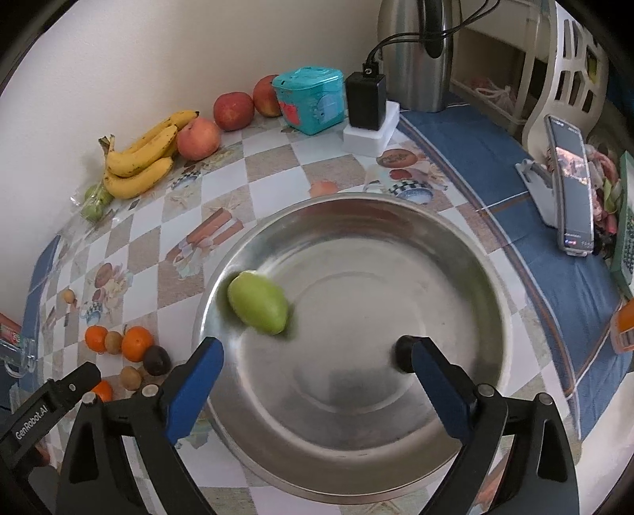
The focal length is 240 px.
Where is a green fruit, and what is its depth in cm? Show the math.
Position in the image: (256, 299)
Edge pixels: (231, 283), (286, 322)
Apparent span = √((286 - 231)² + (322 - 283)²) = 67 px
Real span ≈ 4.9 cm
Depth = focal length × real span / apparent span = 240 × 4.9 / 67 = 17.6 cm
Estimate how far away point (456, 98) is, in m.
0.32
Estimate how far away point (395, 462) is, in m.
0.12
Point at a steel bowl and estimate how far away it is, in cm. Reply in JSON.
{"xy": [311, 405], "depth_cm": 15.8}
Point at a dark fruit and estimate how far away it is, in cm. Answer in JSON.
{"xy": [157, 363], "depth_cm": 17.0}
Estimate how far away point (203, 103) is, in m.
0.34
